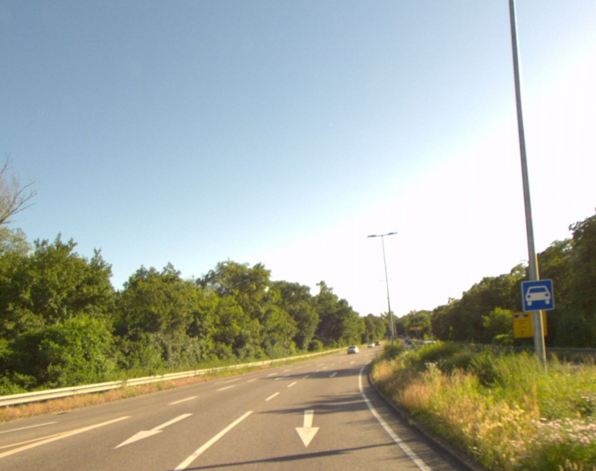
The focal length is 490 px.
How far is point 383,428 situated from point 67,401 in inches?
515

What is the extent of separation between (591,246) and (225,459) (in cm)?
4854

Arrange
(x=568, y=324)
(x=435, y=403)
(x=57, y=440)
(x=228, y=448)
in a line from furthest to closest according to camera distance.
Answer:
(x=568, y=324), (x=57, y=440), (x=435, y=403), (x=228, y=448)

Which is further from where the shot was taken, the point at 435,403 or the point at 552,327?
the point at 552,327

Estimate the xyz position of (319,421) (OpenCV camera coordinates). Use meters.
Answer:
(0.50, 4.35, 10.91)

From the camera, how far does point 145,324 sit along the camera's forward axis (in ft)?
109

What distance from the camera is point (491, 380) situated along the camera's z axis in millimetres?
11082

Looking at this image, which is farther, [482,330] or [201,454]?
[482,330]

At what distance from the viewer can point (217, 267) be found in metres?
66.3

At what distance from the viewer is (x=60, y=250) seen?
3039 cm

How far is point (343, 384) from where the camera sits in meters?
21.2

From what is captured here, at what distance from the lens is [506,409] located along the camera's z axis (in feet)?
25.2

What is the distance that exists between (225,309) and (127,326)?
75.4 feet

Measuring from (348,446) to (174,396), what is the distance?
1447cm

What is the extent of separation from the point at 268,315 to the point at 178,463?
5959cm

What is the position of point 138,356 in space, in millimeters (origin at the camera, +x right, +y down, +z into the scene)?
(-10385, 7707, 30340)

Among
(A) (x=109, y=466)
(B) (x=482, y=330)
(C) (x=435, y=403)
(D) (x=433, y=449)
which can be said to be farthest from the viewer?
(B) (x=482, y=330)

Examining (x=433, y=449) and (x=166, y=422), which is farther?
(x=166, y=422)

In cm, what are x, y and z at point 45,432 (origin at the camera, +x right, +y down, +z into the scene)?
(-636, 482, 1124)

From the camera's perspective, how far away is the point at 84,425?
39.5ft

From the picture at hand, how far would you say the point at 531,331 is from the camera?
42.6m

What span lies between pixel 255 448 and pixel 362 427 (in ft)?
9.44

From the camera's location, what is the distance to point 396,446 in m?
7.87
